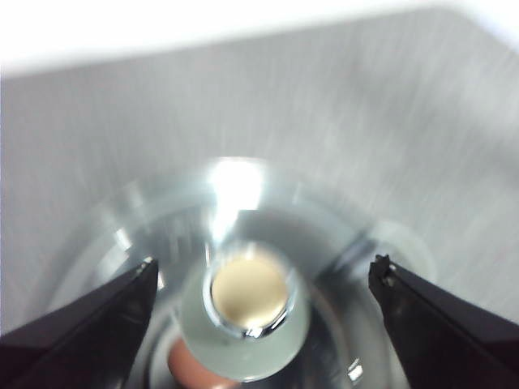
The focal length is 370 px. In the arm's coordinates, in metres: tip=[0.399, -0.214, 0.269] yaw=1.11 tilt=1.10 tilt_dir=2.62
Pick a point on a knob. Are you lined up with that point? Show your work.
Knob: pixel (250, 292)
Going straight down, the gripper lands at: (250, 331)
Offset right in the image ≈ -0.001 m
Offset up in the image ≈ 0.017 m
Image right, in the arm's axes = (cos(yaw), sin(yaw)) = (cos(1.11), sin(1.11)) = (0.445, 0.896)
Image up, in the arm's axes = (-sin(yaw), cos(yaw)) = (-0.896, 0.445)
Move = offset right × image right + offset up × image up = -0.001 × (0.445, 0.896) + 0.017 × (-0.896, 0.445) = (-0.016, 0.007) m
New position = tip + move = (0.399, -0.214) + (-0.016, 0.007) = (0.383, -0.207) m
Distance to move = √((-0.016)² + 0.007²) = 0.017 m
Lined up (within 0.02 m)? 0.017 < 0.02, so yes
